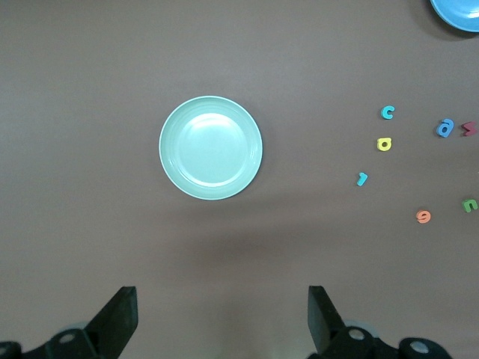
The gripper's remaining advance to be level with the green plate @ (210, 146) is 41.3 centimetres.
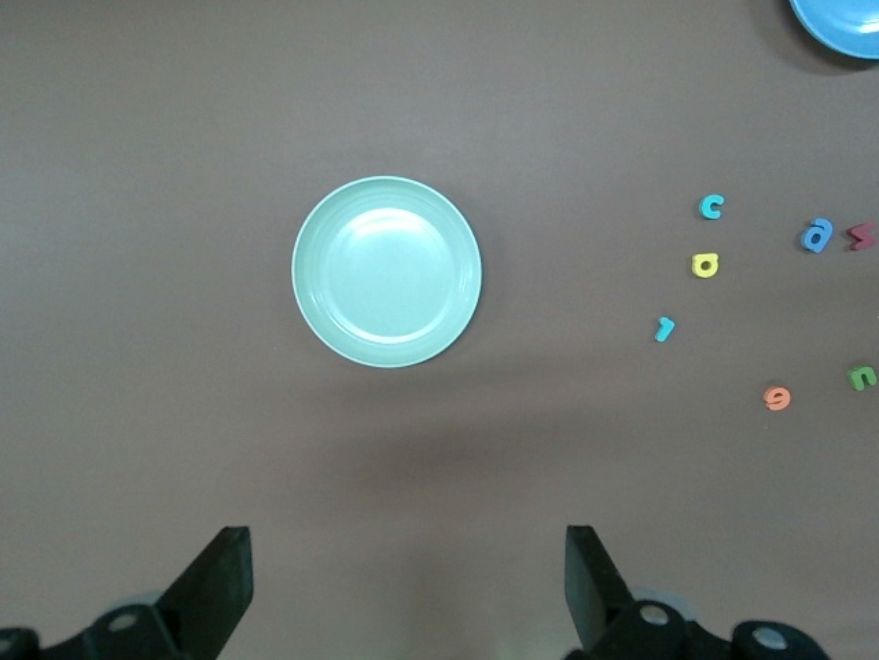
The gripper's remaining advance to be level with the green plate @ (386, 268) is 41.3 centimetres.
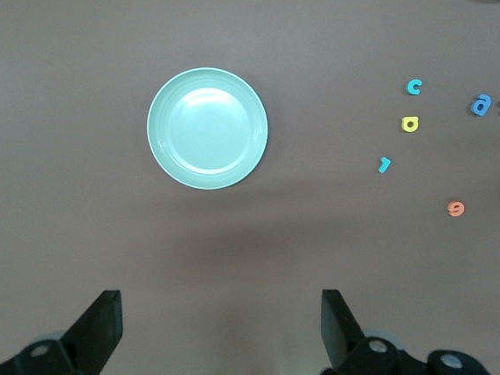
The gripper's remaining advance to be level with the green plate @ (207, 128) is 41.4 centimetres.
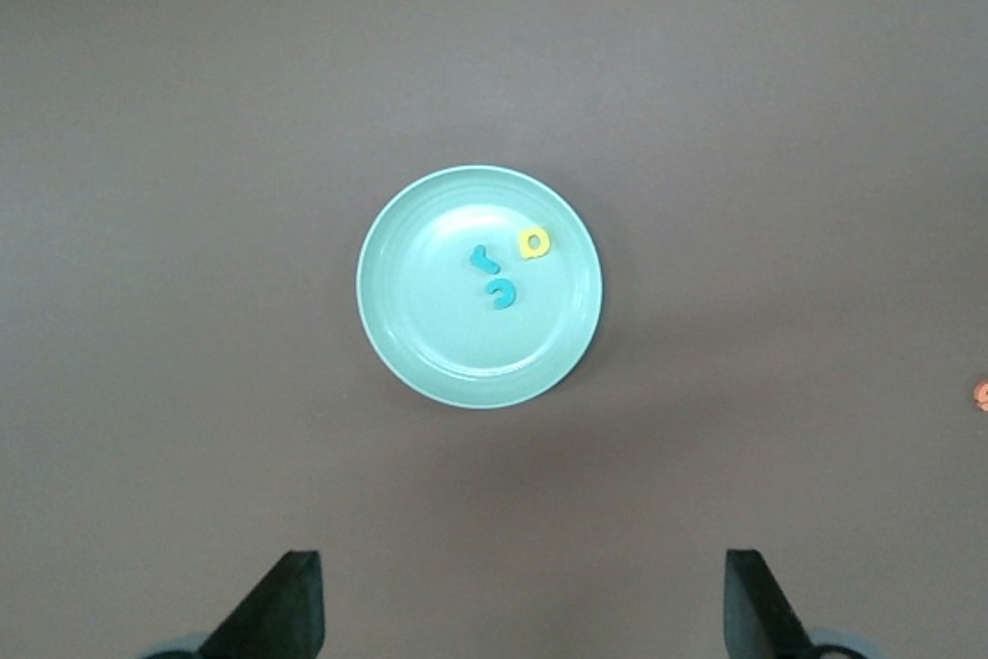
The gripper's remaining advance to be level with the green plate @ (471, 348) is 41.0 centimetres.
